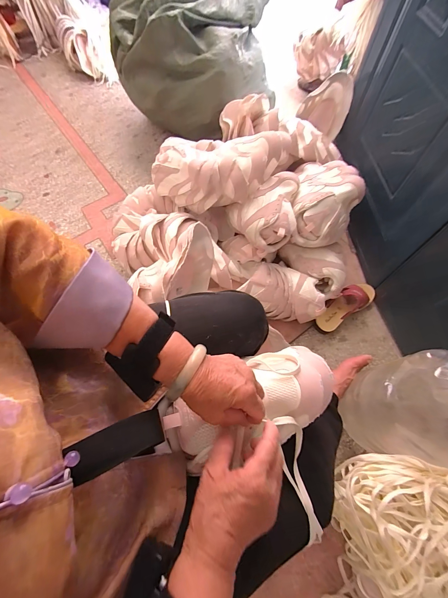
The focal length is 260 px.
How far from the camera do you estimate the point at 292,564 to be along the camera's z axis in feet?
1.942

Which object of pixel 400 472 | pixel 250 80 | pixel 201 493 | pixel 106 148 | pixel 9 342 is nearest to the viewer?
pixel 9 342

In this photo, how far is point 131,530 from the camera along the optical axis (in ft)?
0.846

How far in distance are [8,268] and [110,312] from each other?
8.1cm

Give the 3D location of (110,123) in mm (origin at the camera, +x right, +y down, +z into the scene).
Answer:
(-530, -817, 1220)

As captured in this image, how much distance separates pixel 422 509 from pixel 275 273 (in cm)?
57.1

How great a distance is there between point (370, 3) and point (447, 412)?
139.5 cm

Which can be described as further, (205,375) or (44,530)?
(205,375)

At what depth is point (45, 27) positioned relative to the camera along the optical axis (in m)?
1.411

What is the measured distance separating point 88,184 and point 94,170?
0.277ft

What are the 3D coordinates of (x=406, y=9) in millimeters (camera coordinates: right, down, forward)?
(418, -661, 598)

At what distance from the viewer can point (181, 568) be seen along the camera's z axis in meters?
0.213

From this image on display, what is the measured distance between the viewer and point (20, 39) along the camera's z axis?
58.44 inches

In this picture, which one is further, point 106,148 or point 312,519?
point 106,148

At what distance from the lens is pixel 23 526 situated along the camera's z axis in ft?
0.475

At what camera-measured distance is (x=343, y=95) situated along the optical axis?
86.3 centimetres

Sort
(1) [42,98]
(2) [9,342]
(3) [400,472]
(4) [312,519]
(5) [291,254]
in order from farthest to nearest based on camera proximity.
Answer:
(1) [42,98] > (5) [291,254] > (3) [400,472] > (4) [312,519] > (2) [9,342]

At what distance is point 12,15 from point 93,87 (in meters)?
0.531

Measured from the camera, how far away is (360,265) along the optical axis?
89.9 centimetres

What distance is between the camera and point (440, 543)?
16.74 inches

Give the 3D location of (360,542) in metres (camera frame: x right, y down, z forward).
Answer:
(0.248, 0.443, 0.475)

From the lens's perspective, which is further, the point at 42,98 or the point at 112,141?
the point at 42,98

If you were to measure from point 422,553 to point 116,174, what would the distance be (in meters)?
1.392
